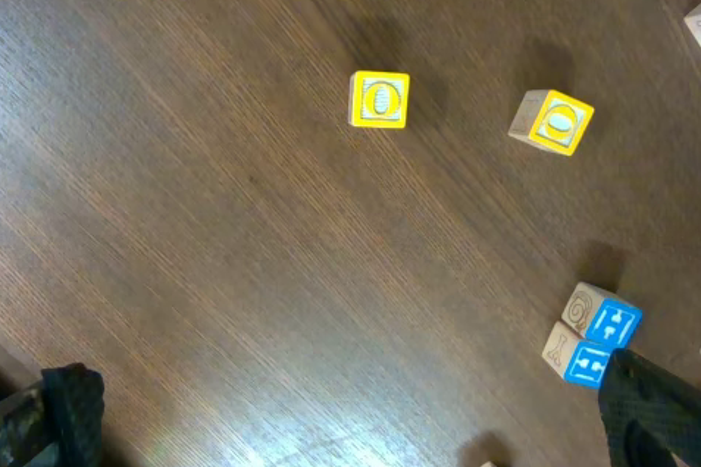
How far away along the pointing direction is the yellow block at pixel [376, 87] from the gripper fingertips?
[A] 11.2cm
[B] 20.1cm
[B] 20.1cm
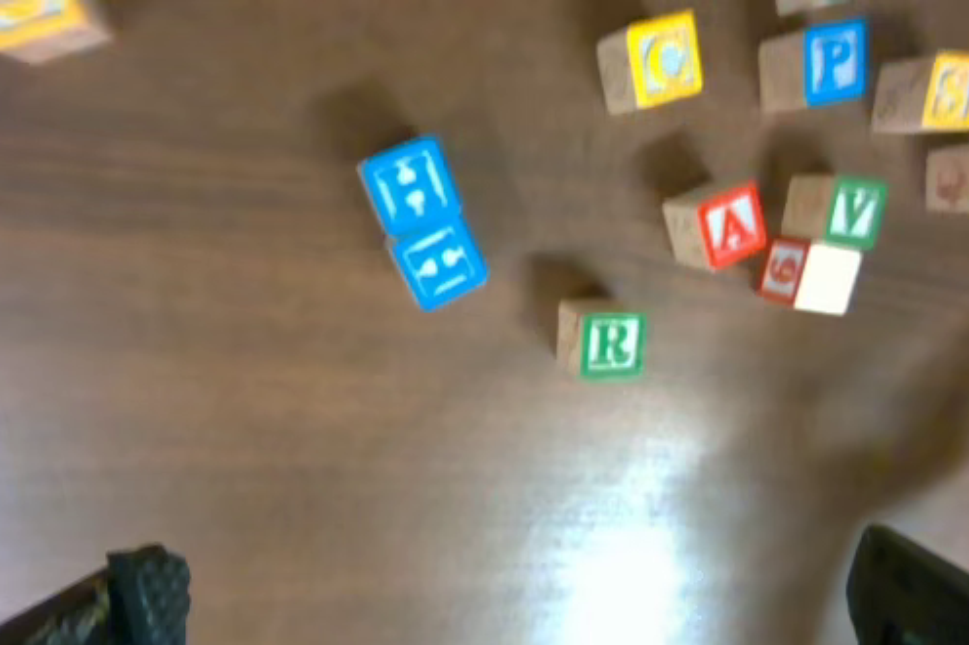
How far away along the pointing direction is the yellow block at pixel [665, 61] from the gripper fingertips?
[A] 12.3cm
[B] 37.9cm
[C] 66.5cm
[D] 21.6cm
[D] 21.6cm
